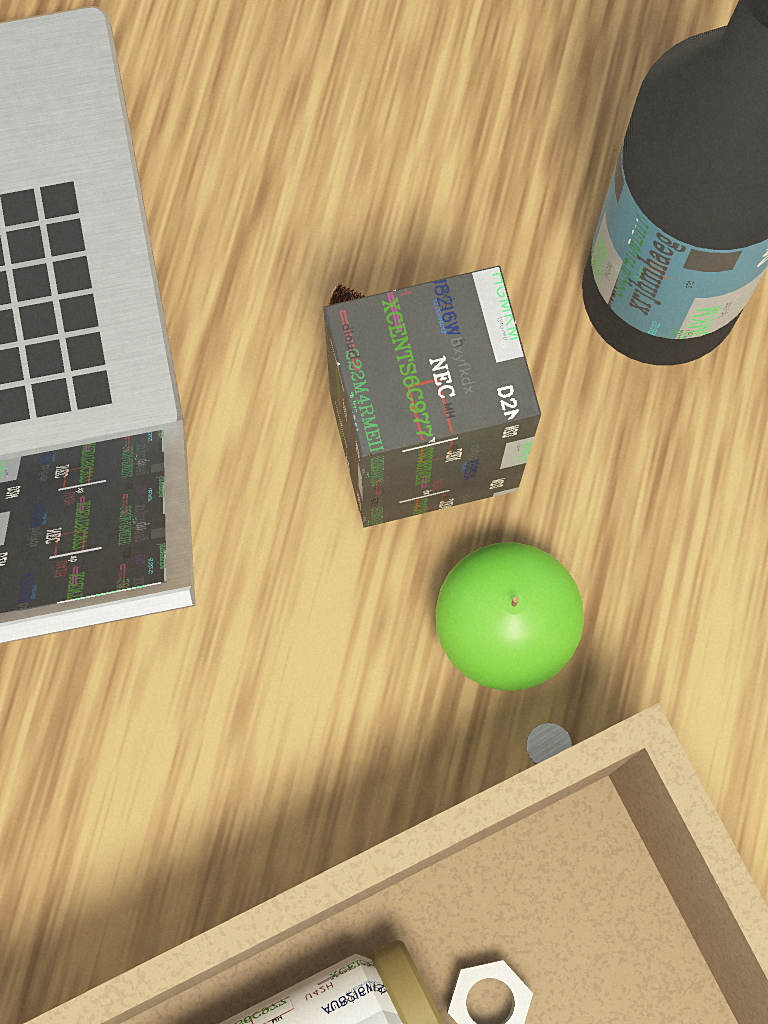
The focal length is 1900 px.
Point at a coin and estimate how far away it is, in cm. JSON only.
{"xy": [547, 741], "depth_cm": 84.8}
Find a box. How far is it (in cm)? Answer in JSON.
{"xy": [431, 395], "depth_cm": 75.3}
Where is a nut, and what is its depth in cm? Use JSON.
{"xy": [497, 973], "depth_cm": 80.8}
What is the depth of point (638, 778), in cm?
77.5
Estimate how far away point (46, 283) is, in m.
0.89
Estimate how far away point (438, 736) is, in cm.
85.1
